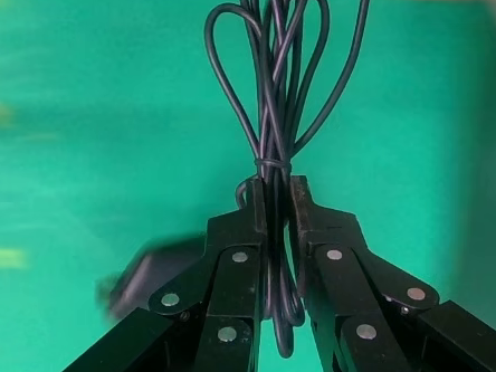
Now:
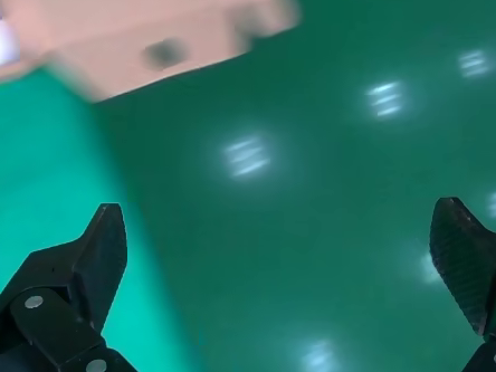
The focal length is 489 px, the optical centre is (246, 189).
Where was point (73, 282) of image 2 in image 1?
on the gripper
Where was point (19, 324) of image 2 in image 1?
on the gripper
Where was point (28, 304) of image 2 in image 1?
on the gripper
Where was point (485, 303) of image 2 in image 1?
on the gripper
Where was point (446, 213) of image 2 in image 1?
on the gripper
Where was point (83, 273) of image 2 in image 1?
on the gripper
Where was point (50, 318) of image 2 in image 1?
on the gripper
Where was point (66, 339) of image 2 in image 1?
on the gripper
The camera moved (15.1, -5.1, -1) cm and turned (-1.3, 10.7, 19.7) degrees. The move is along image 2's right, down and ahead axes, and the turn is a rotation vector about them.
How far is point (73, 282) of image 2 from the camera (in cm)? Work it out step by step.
Same point in image 1: it moves with the camera, so can't triangulate
Depth by eye: about 10.9 cm
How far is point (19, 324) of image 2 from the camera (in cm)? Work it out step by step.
Same point in image 1: it moves with the camera, so can't triangulate
Depth by eye: about 9.3 cm
